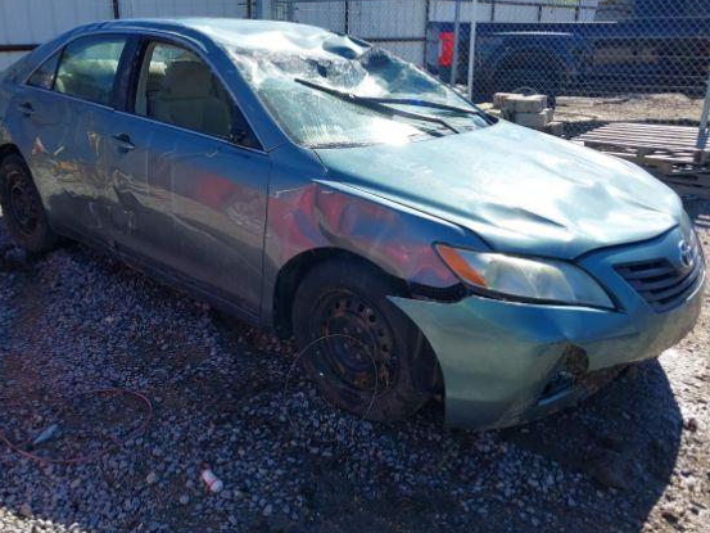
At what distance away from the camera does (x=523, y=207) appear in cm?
274

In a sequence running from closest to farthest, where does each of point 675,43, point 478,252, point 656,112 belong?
1. point 478,252
2. point 675,43
3. point 656,112

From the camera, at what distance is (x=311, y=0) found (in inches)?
386

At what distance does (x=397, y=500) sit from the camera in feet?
8.51

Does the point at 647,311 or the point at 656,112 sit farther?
the point at 656,112

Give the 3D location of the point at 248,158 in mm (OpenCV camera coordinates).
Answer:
(-484, -489, 3102)

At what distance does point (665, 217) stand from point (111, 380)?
8.66ft

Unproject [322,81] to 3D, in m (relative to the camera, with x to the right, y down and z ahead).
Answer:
(-0.17, -0.96, 3.56)

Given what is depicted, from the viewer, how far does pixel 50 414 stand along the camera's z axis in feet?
9.97

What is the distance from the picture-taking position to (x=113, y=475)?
8.75 feet

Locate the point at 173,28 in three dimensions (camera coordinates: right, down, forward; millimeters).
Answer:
(-981, -1287, 3686)

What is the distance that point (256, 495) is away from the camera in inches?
102

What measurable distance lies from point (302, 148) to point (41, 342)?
1.85m

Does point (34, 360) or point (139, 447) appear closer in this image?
point (139, 447)

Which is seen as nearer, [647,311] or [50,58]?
[647,311]

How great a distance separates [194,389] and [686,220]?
7.86 feet

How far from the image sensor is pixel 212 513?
249 centimetres

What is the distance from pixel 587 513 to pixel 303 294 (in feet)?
4.58

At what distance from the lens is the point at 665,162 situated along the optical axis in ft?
22.9

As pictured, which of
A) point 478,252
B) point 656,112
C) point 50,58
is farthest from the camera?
point 656,112

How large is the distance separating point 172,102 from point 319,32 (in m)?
1.06

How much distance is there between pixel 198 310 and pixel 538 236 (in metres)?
2.13

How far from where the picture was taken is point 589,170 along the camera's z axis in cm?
335
